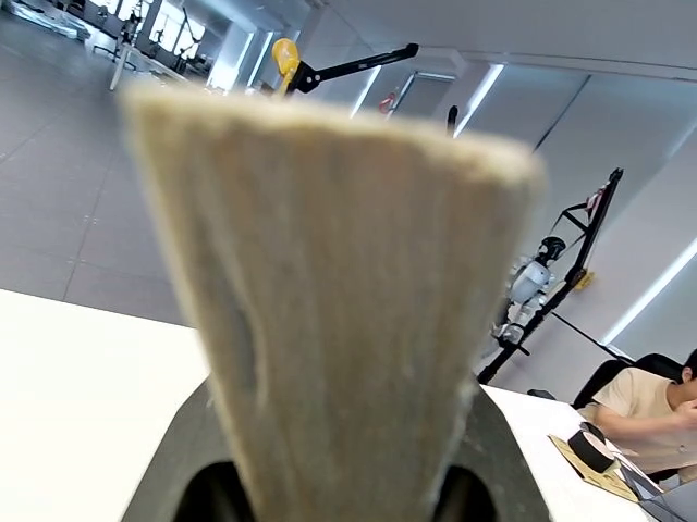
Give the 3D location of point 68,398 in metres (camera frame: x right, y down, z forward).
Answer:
(-0.258, 0.105, 0.301)

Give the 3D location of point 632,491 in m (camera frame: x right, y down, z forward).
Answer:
(0.690, 0.506, 0.794)

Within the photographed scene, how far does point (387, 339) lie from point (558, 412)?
1203 mm

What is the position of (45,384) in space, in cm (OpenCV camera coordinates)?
(-27.9, 9.2, 30.1)

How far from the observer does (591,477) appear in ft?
2.412

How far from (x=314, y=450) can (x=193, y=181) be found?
0.044 m

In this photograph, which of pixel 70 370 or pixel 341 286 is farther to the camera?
pixel 70 370

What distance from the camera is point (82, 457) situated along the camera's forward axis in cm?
27.0

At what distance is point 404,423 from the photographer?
5.4 centimetres

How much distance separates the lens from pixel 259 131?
0.042 meters

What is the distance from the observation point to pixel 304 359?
49 mm

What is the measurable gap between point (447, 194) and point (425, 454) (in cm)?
4.2

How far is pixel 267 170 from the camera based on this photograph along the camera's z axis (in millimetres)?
43

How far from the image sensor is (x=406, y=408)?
0.053 m

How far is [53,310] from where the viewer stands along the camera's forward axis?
0.369 metres

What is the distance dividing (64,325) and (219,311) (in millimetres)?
430

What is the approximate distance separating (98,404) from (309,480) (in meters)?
0.356

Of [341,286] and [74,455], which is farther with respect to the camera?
[74,455]

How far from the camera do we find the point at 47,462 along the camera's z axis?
0.252 meters

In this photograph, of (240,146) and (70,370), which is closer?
(240,146)

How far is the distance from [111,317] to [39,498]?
0.718 ft
